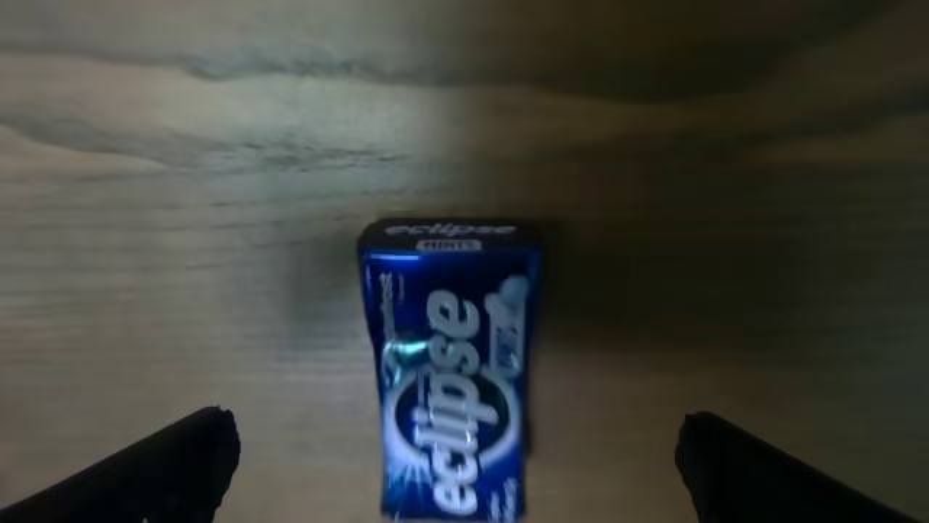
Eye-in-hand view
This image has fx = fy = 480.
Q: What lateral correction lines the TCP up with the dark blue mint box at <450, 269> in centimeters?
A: Left by 0.3 cm.
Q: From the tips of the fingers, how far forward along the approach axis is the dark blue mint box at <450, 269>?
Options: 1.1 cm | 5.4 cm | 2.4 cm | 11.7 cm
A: 1.1 cm
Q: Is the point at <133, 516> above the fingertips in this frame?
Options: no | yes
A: no
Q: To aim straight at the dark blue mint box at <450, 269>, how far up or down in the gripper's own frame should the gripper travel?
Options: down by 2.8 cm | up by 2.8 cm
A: up by 2.8 cm
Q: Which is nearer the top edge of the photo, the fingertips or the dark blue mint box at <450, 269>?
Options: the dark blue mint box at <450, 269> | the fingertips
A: the dark blue mint box at <450, 269>
